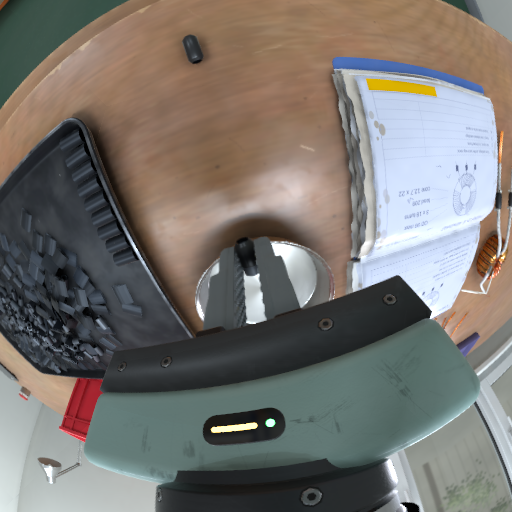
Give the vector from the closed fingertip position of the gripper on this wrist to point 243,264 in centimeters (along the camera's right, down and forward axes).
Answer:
(-0.3, 0.6, -0.6)

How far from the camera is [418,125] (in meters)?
0.153

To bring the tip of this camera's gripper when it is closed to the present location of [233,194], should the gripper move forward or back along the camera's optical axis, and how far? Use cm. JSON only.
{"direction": "forward", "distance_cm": 5.4}

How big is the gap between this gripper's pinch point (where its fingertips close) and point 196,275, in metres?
0.120

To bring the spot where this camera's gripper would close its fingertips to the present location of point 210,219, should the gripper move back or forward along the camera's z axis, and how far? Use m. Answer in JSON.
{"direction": "forward", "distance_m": 0.065}

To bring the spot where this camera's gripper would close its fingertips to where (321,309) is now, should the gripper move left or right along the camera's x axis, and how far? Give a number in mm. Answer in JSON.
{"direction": "right", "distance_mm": 25}

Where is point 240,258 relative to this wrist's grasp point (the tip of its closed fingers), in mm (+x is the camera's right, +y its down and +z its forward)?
(-5, 2, -8)

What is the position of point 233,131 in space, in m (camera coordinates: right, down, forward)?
(-0.020, -0.111, 0.175)

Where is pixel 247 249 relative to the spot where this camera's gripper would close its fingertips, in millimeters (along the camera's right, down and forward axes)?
(0, -3, -13)

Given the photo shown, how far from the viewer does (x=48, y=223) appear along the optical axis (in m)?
0.189

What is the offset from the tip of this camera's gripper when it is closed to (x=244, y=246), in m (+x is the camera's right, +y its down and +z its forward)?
(-0.002, -0.005, -0.013)

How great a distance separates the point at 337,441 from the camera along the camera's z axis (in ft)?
0.098

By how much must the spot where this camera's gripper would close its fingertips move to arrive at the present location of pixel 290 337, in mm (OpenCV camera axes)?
(15, 23, -95)

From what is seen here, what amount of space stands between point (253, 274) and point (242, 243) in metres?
0.024

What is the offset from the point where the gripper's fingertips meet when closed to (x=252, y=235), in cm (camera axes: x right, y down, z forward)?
(0.2, -2.1, 7.9)

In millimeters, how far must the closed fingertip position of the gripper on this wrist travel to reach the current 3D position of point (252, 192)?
82

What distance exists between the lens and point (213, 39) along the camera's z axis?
0.125 meters

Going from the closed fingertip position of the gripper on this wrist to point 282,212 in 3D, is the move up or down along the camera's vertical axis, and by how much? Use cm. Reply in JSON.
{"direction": "up", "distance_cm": 4.4}
